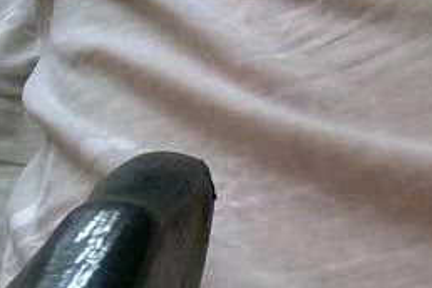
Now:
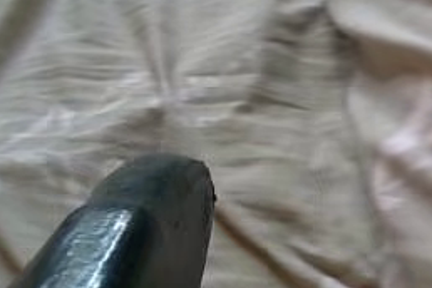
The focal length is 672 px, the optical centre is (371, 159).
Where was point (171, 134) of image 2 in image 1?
out of view
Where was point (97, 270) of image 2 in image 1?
on the gripper
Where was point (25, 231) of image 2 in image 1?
out of view
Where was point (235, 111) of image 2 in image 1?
out of view
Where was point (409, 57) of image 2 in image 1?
[47, 124]
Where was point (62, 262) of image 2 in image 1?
on the gripper
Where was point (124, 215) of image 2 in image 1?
on the gripper
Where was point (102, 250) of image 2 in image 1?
on the gripper
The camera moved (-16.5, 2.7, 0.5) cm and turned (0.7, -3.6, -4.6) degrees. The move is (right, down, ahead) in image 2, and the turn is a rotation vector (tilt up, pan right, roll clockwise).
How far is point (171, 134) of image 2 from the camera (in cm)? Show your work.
Match in image 1: out of view, so can't triangulate
Depth ~ 45.6 cm
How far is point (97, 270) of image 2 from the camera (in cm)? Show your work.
Match in image 1: it moves with the camera, so can't triangulate
Depth ~ 6.5 cm
